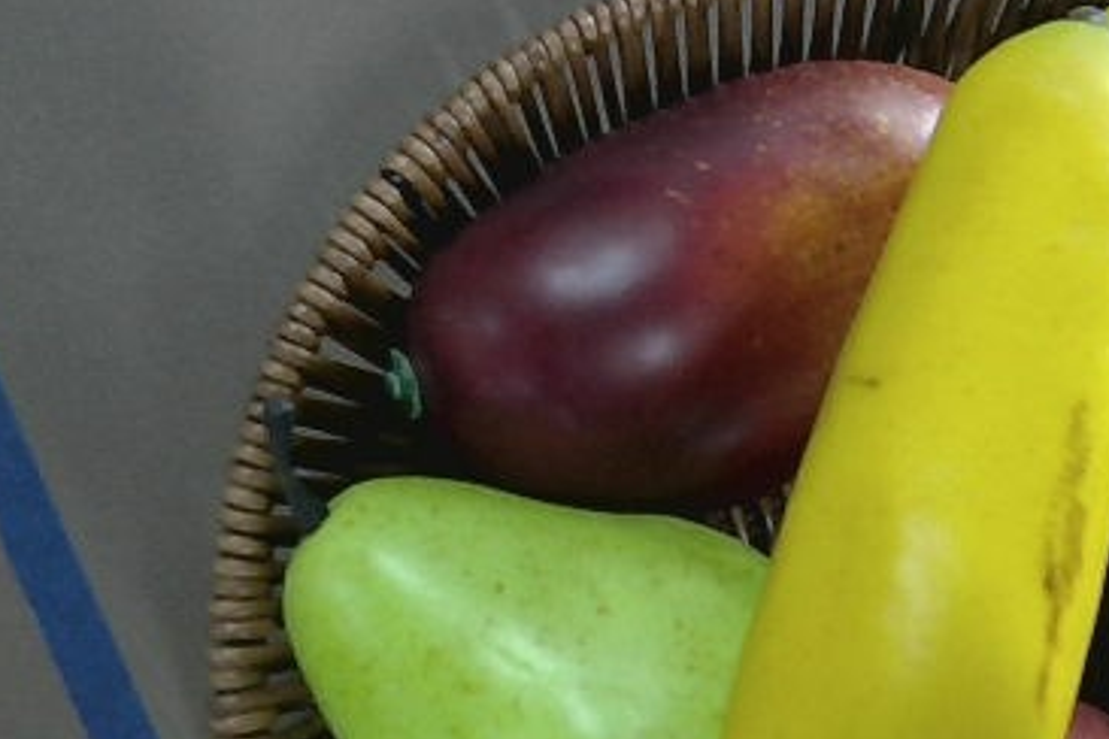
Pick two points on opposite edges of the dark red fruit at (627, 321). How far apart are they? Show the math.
Real span ≈ 7.2 cm
Edges: (554, 499), (725, 85)
Span in the image = √((725 − 554)² + (499 − 85)²) = 448 px
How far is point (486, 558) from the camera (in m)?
0.197
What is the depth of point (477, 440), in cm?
20.8
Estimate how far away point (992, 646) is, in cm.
16.1
